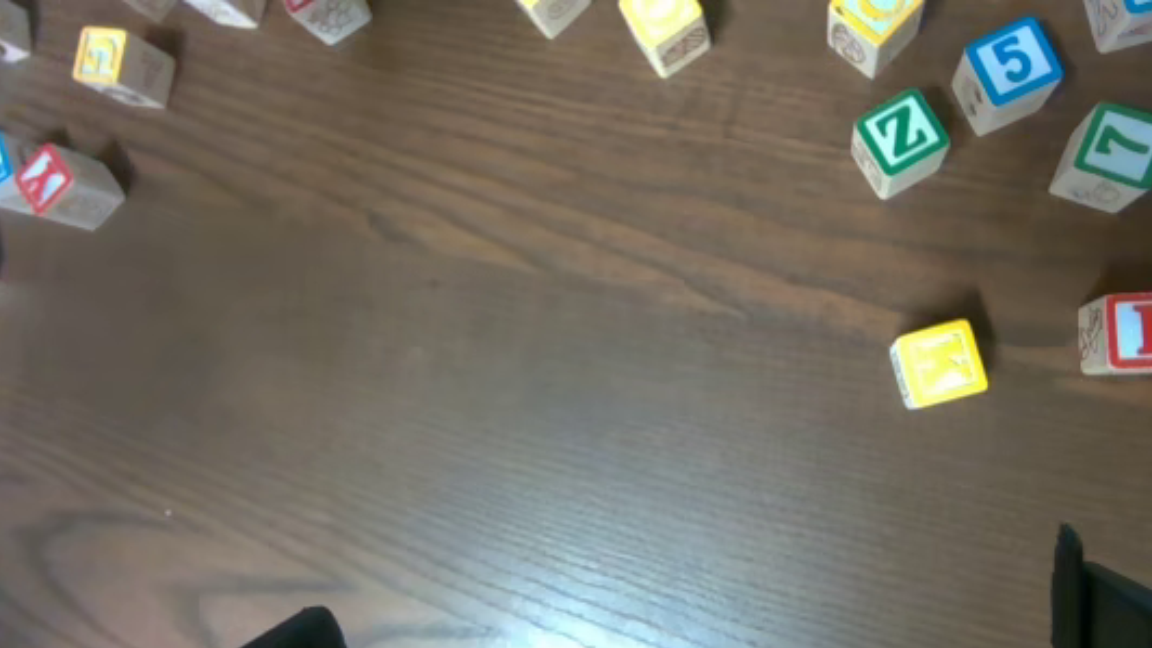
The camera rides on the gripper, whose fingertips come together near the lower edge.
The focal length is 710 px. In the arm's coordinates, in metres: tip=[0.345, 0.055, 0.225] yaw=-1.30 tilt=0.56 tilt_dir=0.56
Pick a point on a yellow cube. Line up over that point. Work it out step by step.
Yellow cube: pixel (936, 360)
Going straight down, the gripper lands at: (769, 516)
Error right in the picture ≈ 0.069 m
Error up in the picture ≈ 0.067 m
Picture right, in the arm's axes = (cos(yaw), sin(yaw)) = (cos(-1.30), sin(-1.30)) = (0.267, -0.964)
Picture up, in the arm's axes = (-sin(yaw), cos(yaw)) = (0.964, 0.267)
Move = error right * picture right + error up * picture up = 0.069 * (0.267, -0.964) + 0.067 * (0.964, 0.267) = (0.083, -0.049) m
Target = tip + move = (0.345, 0.055) + (0.083, -0.049) = (0.428, 0.006) m
Distance to move = sqrt(0.083^2 + (-0.049)^2) = 0.096 m
Lined up already (within 0.02 m)? 0.096 >= 0.02, so no
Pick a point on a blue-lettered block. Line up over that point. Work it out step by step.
Blue-lettered block: pixel (1010, 74)
Going straight down, the gripper lands at: (769, 516)
Error right in the picture ≈ 0.102 m
Error up in the picture ≈ 0.184 m
Picture right, in the arm's axes = (cos(yaw), sin(yaw)) = (cos(-1.30), sin(-1.30)) = (0.267, -0.964)
Picture up, in the arm's axes = (-sin(yaw), cos(yaw)) = (0.964, 0.267)
Move = error right * picture right + error up * picture up = 0.102 * (0.267, -0.964) + 0.184 * (0.964, 0.267) = (0.205, -0.049) m
Target = tip + move = (0.345, 0.055) + (0.205, -0.049) = (0.550, 0.006) m
Distance to move = sqrt(0.205^2 + (-0.049)^2) = 0.211 m
Lined up already (within 0.02 m)? 0.211 >= 0.02, so no
